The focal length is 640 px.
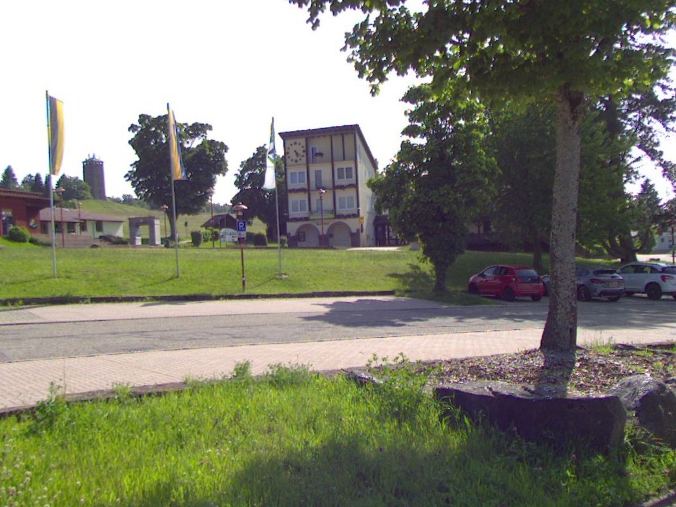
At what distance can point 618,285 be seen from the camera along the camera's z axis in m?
27.6

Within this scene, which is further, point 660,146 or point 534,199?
point 660,146

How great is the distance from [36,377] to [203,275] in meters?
19.7

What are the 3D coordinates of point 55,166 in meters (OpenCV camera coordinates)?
(-11.24, -3.34, 24.93)

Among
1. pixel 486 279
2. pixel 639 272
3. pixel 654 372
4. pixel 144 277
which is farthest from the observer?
pixel 639 272

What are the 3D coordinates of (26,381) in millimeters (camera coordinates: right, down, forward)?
(-3959, 1563, 7900)

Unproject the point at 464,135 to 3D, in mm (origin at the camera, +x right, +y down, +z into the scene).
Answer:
(5117, -4626, 26643)

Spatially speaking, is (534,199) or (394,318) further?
(534,199)

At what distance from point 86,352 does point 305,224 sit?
57444 millimetres

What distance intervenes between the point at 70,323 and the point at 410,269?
2026 cm

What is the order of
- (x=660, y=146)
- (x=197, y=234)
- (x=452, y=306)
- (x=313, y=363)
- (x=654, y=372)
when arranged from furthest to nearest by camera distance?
1. (x=197, y=234)
2. (x=660, y=146)
3. (x=452, y=306)
4. (x=313, y=363)
5. (x=654, y=372)

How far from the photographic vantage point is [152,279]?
2618cm

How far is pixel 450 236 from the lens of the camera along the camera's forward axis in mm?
27201

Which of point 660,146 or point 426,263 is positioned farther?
point 660,146

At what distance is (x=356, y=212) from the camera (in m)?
67.5

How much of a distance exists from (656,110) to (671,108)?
2.75 ft

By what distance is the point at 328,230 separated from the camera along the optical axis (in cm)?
6813

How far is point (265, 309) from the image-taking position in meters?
20.5

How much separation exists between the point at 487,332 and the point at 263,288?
45.3 feet

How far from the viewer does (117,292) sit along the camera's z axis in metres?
23.0

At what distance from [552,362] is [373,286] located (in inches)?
912

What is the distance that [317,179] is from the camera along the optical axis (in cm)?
6849

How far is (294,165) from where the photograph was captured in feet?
225
